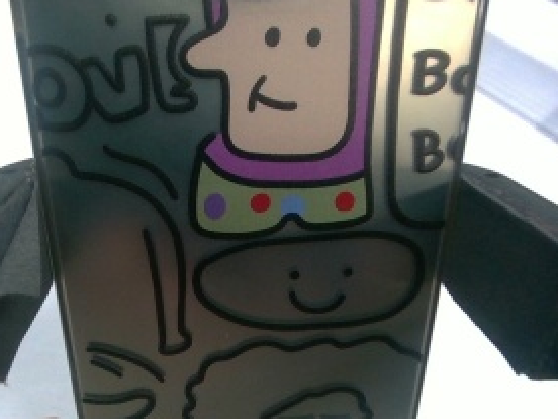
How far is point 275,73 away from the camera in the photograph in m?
0.064

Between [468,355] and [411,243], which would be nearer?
[411,243]

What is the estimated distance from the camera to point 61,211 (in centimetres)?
6.7

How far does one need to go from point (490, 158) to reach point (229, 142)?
253 mm

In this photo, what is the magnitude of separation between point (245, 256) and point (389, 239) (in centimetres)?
2.5

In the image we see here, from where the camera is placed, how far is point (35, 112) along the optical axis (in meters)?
0.061

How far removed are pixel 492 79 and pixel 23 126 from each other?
0.307 meters

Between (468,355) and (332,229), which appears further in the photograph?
(468,355)

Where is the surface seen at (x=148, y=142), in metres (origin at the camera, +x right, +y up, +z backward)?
(-0.020, 0.010, -0.065)

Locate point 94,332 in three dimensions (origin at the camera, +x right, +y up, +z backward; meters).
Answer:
(-0.033, -0.022, -0.074)

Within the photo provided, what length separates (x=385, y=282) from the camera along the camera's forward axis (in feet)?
0.265

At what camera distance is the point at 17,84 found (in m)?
0.213

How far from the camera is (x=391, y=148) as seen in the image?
7.3 cm

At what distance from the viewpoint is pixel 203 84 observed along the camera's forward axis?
0.206ft

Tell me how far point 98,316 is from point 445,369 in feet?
0.496

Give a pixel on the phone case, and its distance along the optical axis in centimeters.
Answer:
[241,219], 7.1 centimeters

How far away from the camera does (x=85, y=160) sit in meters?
0.064
